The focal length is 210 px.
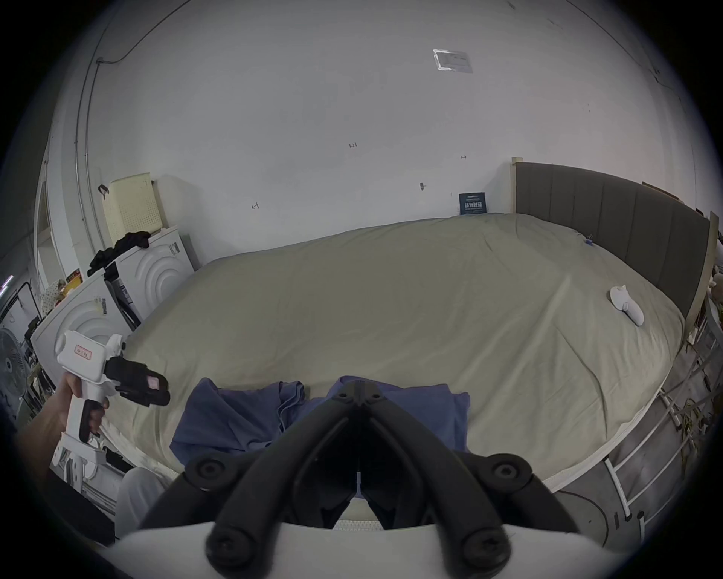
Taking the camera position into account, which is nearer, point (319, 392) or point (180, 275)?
point (319, 392)

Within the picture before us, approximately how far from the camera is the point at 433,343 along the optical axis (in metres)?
0.353

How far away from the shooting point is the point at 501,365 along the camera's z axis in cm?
27.8

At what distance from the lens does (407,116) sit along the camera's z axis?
0.875 meters

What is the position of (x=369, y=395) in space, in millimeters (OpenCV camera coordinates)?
(3, 47, 87)

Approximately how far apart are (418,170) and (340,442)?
4.029ft

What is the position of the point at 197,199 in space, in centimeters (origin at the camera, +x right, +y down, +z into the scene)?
(-109.5, -59.8, 107.0)

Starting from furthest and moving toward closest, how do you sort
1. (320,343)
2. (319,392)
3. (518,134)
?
1. (518,134)
2. (320,343)
3. (319,392)

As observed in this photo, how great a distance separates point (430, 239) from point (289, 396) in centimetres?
72.0

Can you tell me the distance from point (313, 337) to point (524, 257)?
635 mm

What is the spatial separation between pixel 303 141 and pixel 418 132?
2.023 feet

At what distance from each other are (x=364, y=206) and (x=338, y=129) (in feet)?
1.486

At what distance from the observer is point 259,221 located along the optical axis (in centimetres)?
116.5

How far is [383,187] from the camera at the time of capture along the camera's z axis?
1.075m

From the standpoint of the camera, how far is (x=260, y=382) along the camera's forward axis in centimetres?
33.3

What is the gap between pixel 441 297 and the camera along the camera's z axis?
458 mm

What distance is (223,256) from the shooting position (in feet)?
4.189

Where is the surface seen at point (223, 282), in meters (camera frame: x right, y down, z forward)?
(-0.593, -0.030, 0.797)

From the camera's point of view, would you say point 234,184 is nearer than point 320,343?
No

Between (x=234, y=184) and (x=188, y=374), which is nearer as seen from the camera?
(x=188, y=374)

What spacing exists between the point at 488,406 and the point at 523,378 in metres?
0.077

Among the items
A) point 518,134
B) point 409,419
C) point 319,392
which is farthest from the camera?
point 518,134

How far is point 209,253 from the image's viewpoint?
4.137 feet
